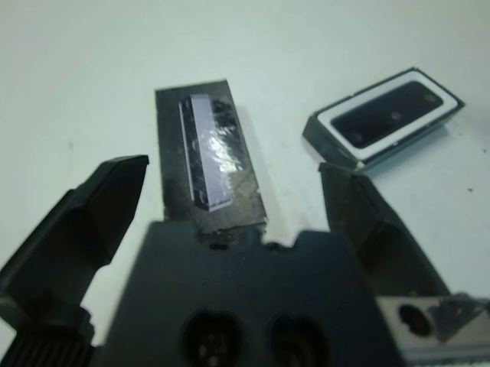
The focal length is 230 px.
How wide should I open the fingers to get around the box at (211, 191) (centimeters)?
5.3 cm
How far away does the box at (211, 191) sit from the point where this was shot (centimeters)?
12.6 cm
